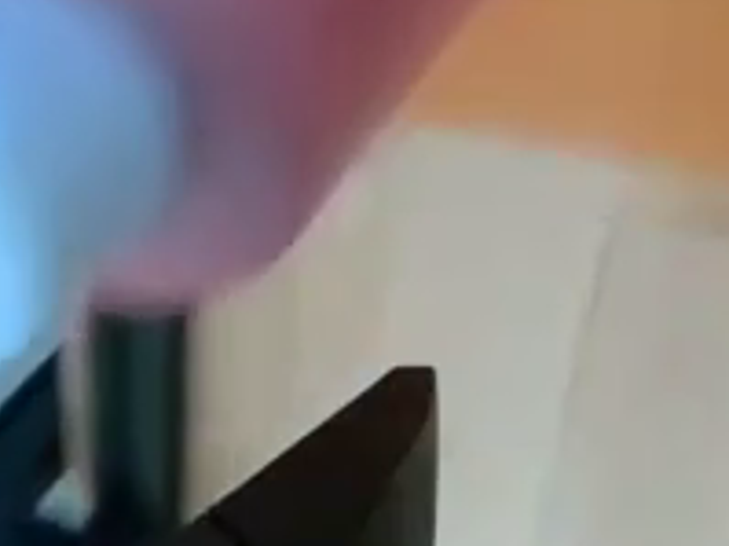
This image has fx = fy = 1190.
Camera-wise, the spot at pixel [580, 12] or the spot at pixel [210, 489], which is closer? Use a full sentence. Out of the spot at pixel [580, 12] and the spot at pixel [210, 489], closest to the camera is the spot at pixel [580, 12].
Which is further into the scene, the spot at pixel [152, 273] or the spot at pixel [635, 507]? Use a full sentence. Checking the spot at pixel [152, 273] against the spot at pixel [635, 507], the farther from the camera turns out to be the spot at pixel [635, 507].
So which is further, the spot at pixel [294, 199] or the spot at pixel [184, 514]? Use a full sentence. Given the spot at pixel [294, 199] and the spot at pixel [184, 514], the farther one from the lens is the spot at pixel [184, 514].
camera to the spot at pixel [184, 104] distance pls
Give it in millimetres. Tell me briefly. The depth of the spot at pixel [184, 104] is 105 millimeters.
